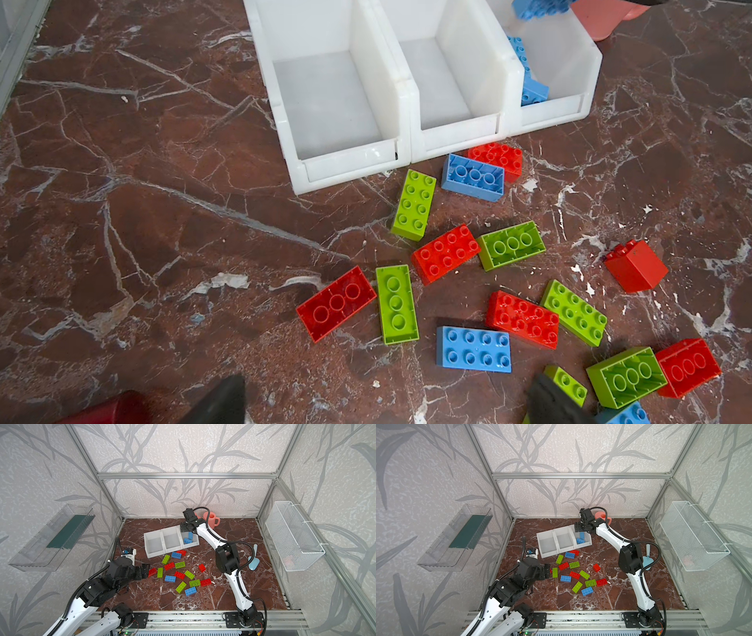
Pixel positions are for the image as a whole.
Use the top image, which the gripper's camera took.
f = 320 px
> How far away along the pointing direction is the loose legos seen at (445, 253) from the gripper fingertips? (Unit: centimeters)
20.3 centimeters
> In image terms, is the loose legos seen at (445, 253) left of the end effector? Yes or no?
No
